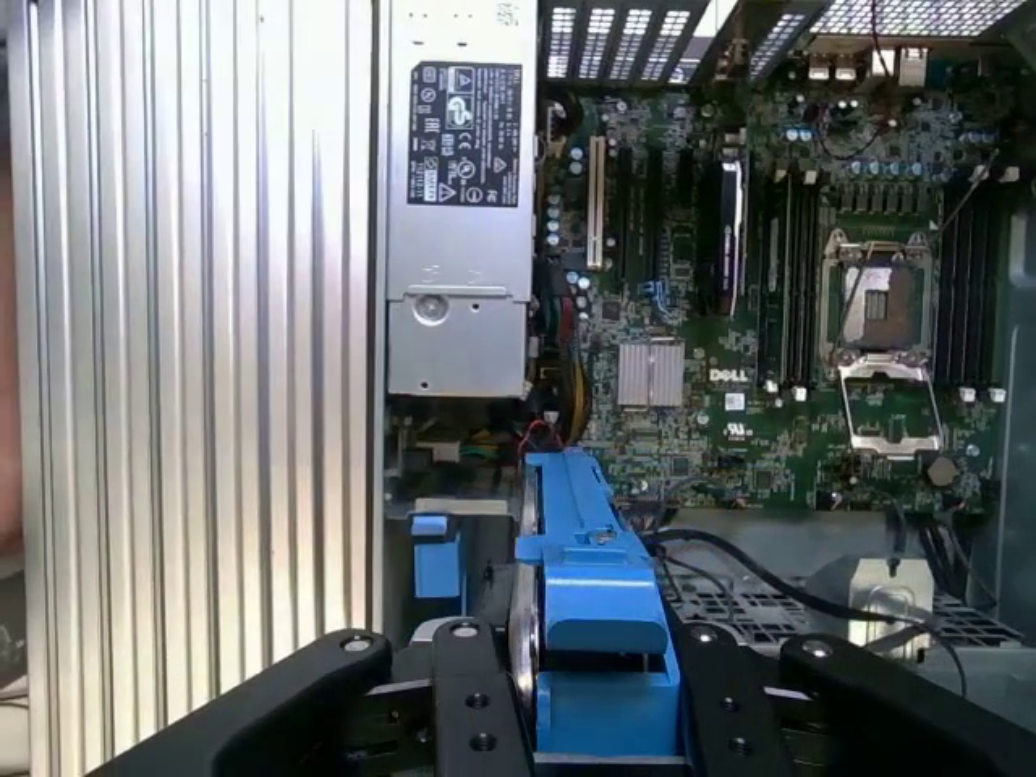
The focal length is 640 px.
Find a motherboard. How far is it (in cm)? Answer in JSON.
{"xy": [800, 356], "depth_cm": 44.2}
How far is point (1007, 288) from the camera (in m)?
0.443
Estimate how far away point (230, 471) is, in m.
0.475
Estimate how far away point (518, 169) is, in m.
0.294
